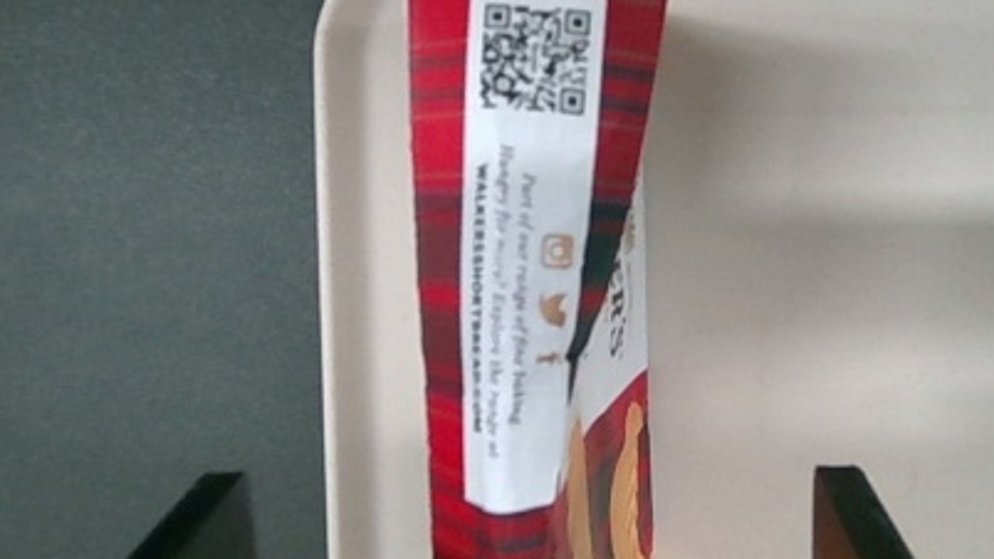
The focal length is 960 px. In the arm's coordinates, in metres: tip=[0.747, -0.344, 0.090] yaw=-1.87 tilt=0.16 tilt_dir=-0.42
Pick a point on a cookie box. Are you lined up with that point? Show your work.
Cookie box: at (532, 352)
Going straight down, the gripper lands at: (526, 475)
Error right in the image: about 0.004 m
Error up in the image: about 0.031 m
Image right, in the arm's axes = (cos(yaw), sin(yaw)) = (cos(-1.87), sin(-1.87)) = (-0.295, -0.956)
Image up, in the arm's axes = (-sin(yaw), cos(yaw)) = (0.956, -0.295)
Move = error right * image right + error up * image up = 0.004 * (-0.295, -0.956) + 0.031 * (0.956, -0.295) = (0.028, -0.013) m
Target = tip + move = (0.747, -0.344) + (0.028, -0.013) = (0.775, -0.357) m
Distance to move = sqrt(0.028^2 + (-0.013)^2) = 0.031 m
Lined up (within 0.02 m)? 0.031 >= 0.02, so no
